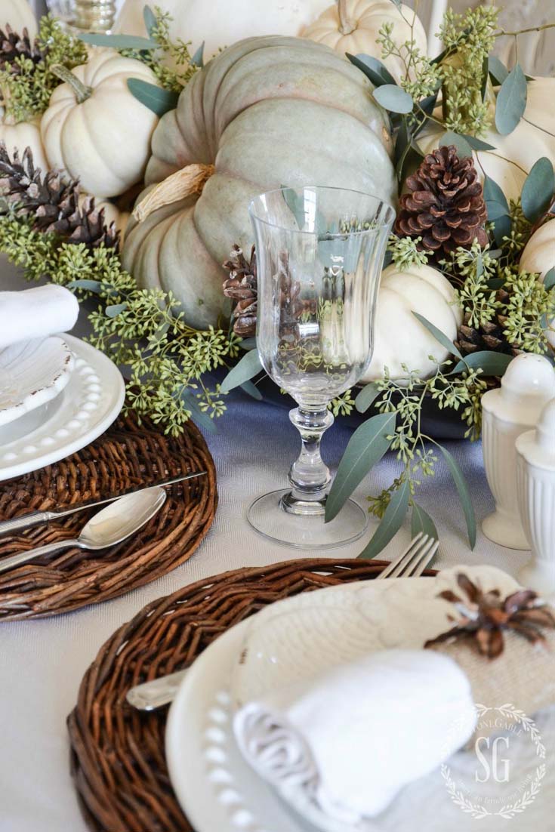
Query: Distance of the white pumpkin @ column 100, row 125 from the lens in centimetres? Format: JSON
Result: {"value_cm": 94.0}
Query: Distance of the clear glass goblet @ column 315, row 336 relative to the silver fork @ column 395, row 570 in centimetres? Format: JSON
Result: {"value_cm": 13.7}
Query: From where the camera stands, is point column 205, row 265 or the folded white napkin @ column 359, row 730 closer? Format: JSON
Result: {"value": "folded white napkin @ column 359, row 730"}
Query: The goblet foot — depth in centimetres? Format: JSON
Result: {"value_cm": 70.8}
